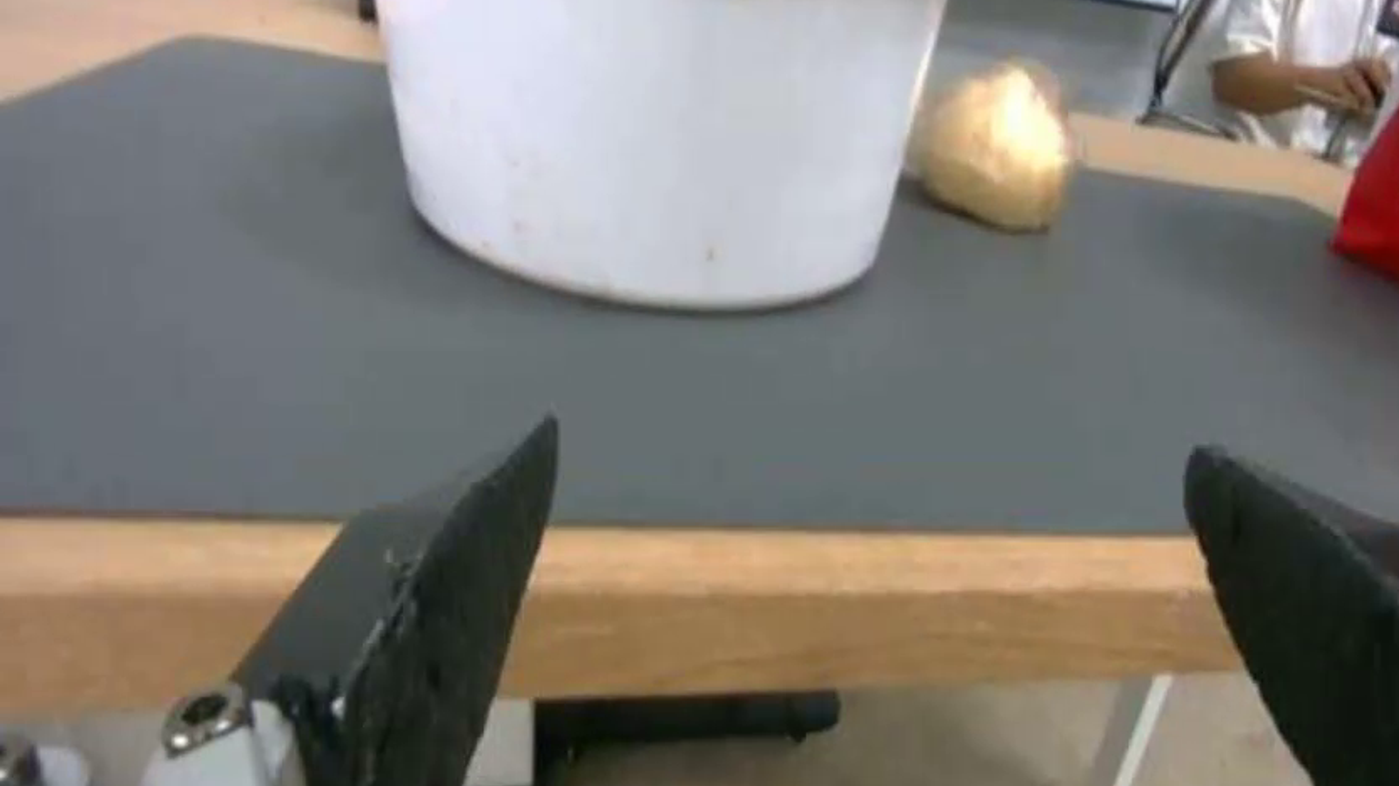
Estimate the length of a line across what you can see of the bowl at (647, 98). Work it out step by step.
Actual size: about 18.6 cm
Endpoints: (383, 43), (906, 152)
Size in pixels = sqrt((906 - 383)^2 + (152 - 43)^2) = 534 px
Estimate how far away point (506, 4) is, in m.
0.24
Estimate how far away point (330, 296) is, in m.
0.26
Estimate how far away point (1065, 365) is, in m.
0.32
